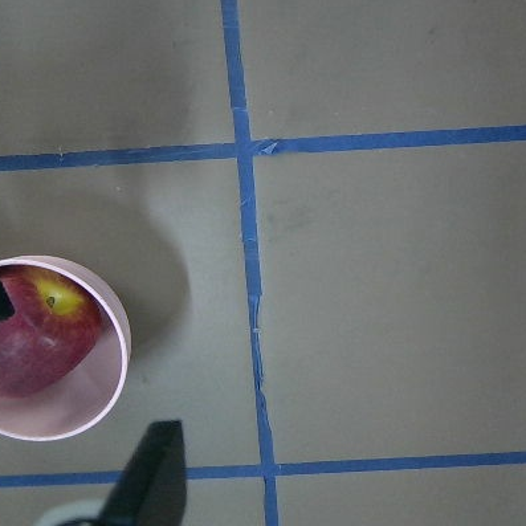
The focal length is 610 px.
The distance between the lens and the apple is 366 millimeters.
